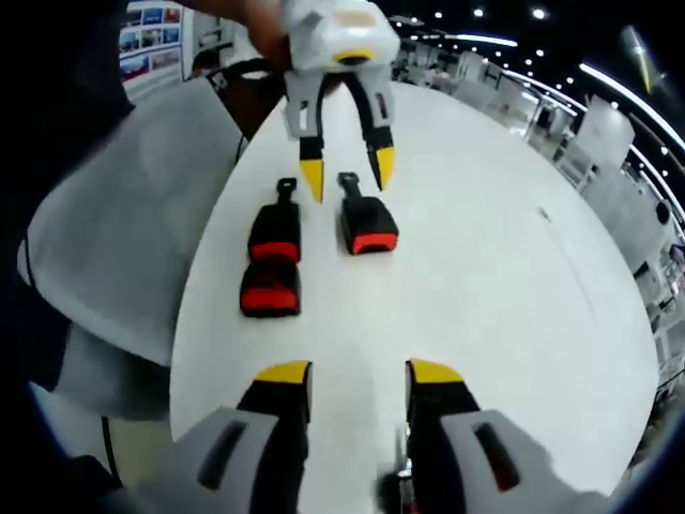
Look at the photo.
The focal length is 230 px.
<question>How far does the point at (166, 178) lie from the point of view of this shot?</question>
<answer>19.4 centimeters.</answer>
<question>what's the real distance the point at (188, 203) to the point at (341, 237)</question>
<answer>21.4 centimeters.</answer>
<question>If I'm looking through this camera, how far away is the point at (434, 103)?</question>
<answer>87.5 centimeters.</answer>
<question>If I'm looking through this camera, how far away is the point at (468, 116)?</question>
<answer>84.4 centimeters.</answer>
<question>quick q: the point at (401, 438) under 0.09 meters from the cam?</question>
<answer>No.</answer>
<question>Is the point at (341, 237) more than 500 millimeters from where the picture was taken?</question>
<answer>No.</answer>
